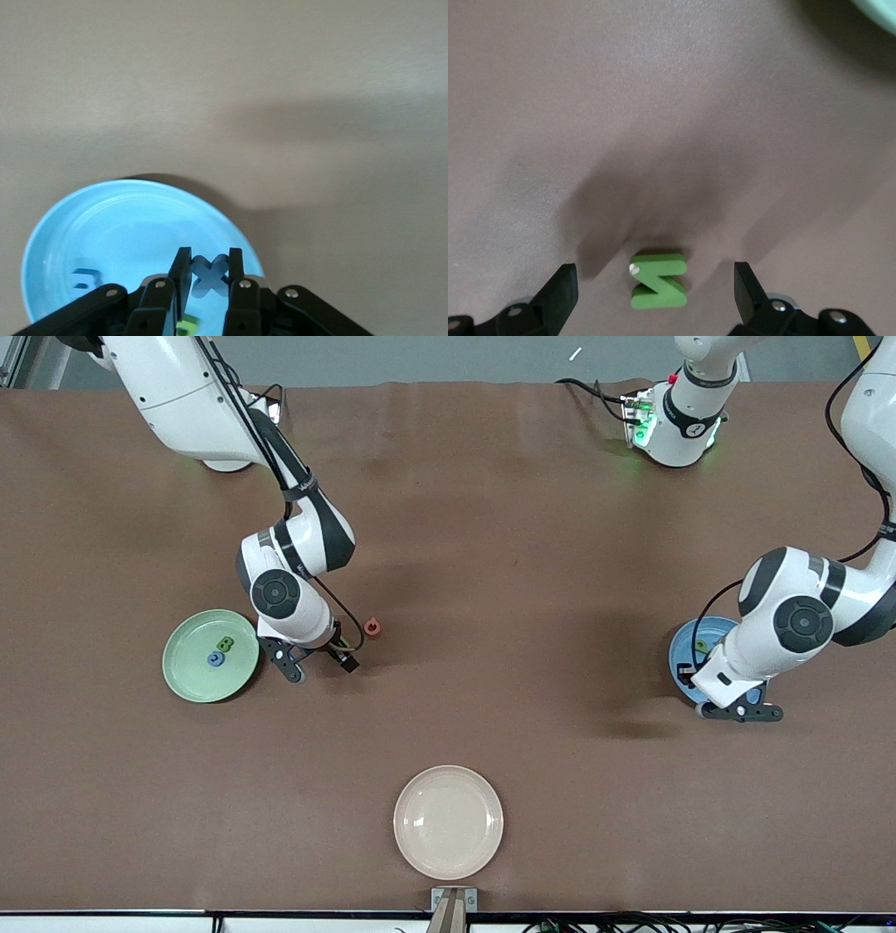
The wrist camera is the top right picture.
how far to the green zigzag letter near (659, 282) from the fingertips 1.3 cm
